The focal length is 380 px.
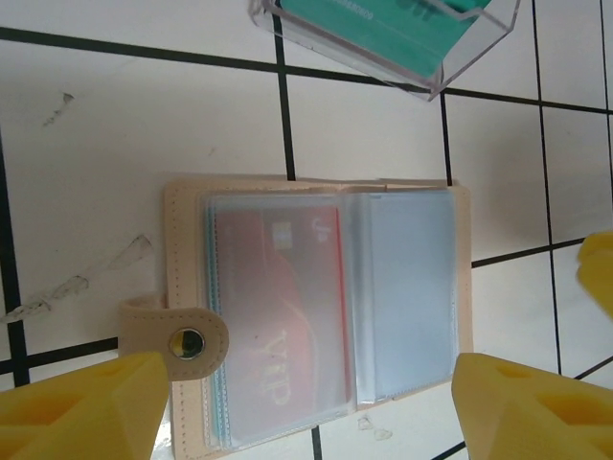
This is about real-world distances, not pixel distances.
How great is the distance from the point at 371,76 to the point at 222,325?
5.38 inches

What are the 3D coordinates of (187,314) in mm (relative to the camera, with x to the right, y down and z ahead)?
(-35, 24, 112)

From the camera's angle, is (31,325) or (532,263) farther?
(532,263)

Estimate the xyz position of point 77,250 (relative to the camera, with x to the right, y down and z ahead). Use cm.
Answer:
(-7.4, 0.6, 12.1)

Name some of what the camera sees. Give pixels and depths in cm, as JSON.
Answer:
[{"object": "holder", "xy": [182, 240], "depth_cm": 13.6}, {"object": "red credit card", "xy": [278, 316], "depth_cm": 14.9}]

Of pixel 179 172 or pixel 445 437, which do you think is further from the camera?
pixel 445 437

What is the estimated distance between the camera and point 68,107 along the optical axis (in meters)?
0.121

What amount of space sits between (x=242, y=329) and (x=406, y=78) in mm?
142

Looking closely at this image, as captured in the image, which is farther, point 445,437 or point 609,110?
point 609,110

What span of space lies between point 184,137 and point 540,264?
24.2cm

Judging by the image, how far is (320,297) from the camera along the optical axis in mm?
158

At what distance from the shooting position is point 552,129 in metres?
0.265

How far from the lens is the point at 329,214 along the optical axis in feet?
0.528

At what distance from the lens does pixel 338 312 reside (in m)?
0.163

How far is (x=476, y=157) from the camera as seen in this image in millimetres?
222

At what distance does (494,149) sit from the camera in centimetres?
23.1

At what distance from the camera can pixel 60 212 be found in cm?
11.9

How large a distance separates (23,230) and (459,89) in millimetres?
218
